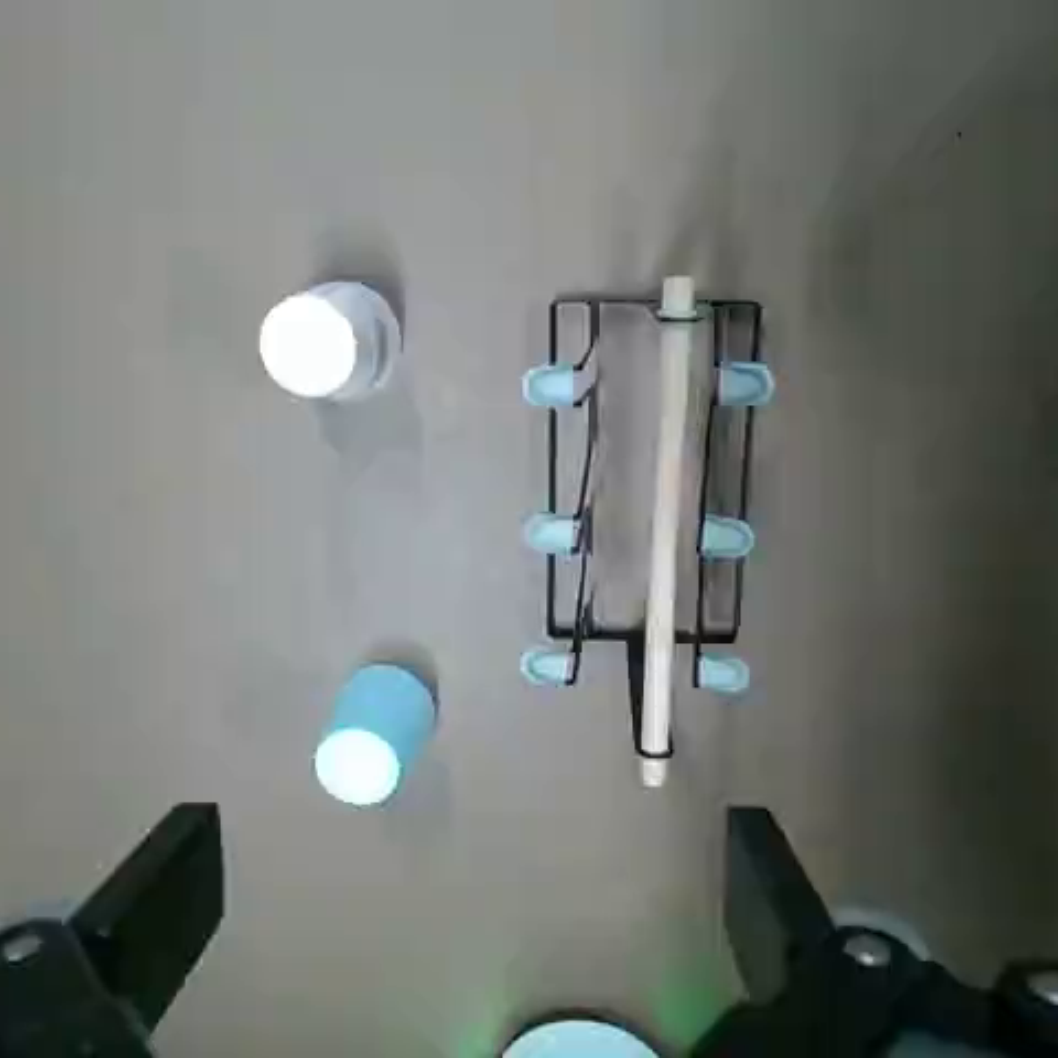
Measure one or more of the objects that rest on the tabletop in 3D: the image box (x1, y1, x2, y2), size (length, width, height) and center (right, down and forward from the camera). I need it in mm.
- white bottle: [260, 282, 401, 401], [68, 65, 85], [-116, -116, 527] mm

